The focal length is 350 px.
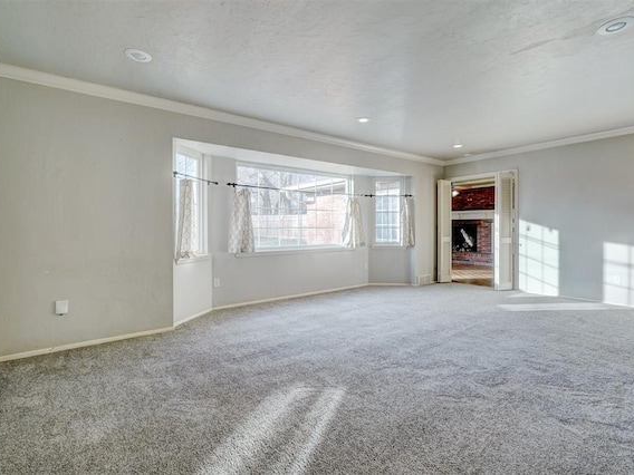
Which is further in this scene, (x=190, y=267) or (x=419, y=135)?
(x=419, y=135)

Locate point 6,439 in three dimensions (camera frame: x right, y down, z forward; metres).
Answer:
(-1.65, 1.08, 1.91)

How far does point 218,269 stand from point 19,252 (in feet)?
7.29

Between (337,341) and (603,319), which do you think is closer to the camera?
(337,341)

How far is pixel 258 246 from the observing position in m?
5.52

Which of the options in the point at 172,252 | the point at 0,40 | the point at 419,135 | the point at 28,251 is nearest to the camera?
the point at 0,40

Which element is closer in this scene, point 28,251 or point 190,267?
point 28,251

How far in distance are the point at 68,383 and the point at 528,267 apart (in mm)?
6558

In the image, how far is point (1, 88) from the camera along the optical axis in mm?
3075

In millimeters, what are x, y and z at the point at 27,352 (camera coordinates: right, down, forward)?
(-2572, 1027, 3185)

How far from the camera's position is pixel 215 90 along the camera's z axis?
3.60 meters

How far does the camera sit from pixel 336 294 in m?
5.89

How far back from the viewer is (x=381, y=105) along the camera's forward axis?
157 inches

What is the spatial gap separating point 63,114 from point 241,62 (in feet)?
5.95

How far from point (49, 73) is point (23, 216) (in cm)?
130

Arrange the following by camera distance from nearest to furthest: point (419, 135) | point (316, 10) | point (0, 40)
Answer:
1. point (316, 10)
2. point (0, 40)
3. point (419, 135)

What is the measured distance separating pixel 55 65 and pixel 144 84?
687 millimetres

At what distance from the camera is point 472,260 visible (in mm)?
10845

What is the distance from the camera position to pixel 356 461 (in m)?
1.71

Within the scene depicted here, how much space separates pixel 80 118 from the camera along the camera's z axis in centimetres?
345

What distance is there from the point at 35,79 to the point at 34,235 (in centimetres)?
139

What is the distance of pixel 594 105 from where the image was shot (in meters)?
3.98

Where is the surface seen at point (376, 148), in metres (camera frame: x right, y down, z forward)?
(1.04, -1.55, 6.13)
